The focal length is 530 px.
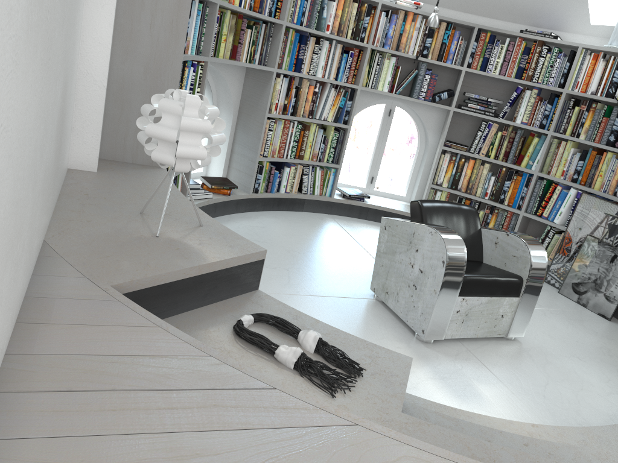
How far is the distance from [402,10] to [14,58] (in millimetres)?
4623

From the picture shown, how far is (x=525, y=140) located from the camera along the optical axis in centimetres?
523

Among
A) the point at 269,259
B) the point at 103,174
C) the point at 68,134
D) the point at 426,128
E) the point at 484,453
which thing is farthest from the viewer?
the point at 426,128

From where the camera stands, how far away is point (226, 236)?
83.8 inches

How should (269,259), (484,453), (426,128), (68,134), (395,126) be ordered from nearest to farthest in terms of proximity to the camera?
(484,453) < (68,134) < (269,259) < (426,128) < (395,126)

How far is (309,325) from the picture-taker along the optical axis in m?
1.95

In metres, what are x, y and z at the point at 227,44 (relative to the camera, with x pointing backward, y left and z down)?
(-4.01, 0.61, -1.29)

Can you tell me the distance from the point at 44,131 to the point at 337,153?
391 centimetres

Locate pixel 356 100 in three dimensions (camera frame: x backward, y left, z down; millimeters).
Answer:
(-5037, -446, -1085)

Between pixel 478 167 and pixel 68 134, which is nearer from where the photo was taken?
pixel 68 134

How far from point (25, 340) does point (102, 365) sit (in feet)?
0.63

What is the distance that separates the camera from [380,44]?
494 cm

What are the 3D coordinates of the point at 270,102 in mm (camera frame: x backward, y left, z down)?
(-4572, 328, -964)

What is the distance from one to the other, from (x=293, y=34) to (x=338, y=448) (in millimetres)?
4006

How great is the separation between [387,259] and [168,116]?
79.0 inches

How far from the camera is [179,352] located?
51.2 inches

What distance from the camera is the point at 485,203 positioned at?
5500 millimetres

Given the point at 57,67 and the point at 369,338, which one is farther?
the point at 369,338

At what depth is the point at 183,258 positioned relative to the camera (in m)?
1.83

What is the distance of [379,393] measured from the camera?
1.63m

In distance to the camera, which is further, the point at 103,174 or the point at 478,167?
the point at 478,167

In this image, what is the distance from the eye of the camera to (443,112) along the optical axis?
18.0 ft

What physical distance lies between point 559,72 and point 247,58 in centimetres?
274
